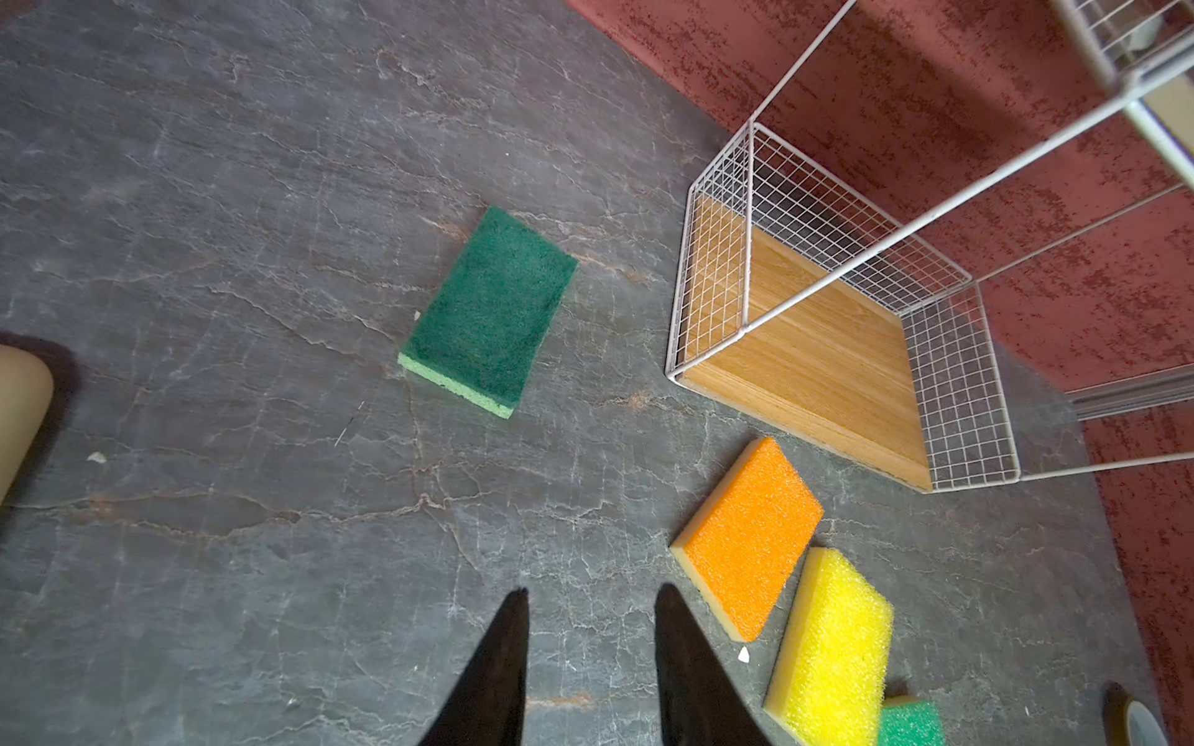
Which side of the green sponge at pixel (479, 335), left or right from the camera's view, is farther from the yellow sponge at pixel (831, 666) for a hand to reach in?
left
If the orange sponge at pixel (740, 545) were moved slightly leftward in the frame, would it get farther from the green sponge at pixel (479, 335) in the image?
no
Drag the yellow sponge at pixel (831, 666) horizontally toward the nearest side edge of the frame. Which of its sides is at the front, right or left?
right
